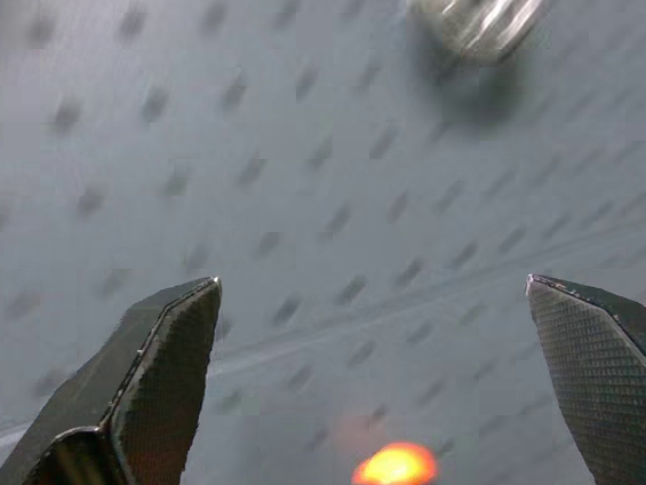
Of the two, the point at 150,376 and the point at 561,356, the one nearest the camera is the point at 150,376.
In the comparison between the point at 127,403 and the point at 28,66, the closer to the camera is the point at 127,403.
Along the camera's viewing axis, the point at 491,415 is 21.5 cm out.
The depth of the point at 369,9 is 17.2 cm.
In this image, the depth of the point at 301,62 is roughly 16.7 cm.
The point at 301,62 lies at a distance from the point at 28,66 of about 8.8 cm.
